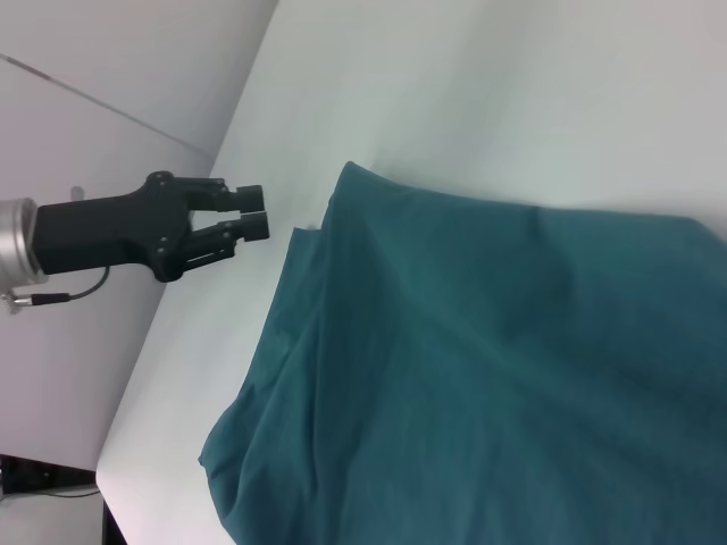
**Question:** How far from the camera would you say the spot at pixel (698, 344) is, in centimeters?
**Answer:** Around 25.8 cm.

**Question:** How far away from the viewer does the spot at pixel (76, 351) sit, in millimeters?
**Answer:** 754 mm or so.

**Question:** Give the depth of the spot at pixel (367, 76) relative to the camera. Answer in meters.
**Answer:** Close to 0.554 m.

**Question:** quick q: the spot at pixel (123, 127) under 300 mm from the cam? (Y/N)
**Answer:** N

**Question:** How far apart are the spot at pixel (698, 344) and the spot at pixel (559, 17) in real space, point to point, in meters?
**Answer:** Estimated: 0.215 m.

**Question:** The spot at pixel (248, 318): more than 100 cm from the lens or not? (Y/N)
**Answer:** N

